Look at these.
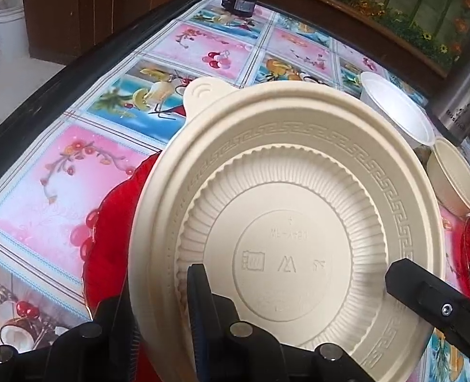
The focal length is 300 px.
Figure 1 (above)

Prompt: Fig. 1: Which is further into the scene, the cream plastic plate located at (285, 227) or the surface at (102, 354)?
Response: The cream plastic plate located at (285, 227)

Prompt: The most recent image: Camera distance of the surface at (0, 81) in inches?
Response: About 47.0 in

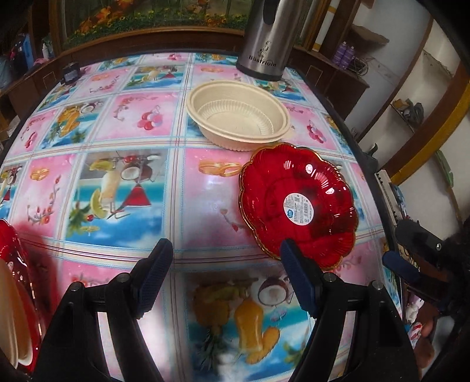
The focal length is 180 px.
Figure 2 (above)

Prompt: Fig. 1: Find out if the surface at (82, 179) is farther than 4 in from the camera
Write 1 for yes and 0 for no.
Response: 1

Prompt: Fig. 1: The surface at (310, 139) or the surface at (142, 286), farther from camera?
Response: The surface at (310, 139)

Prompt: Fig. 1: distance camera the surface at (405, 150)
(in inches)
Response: About 5.0 in

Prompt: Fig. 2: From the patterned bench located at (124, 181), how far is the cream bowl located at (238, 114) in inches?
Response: About 7.9 in

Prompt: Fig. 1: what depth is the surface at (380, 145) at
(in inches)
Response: About 5.2 in

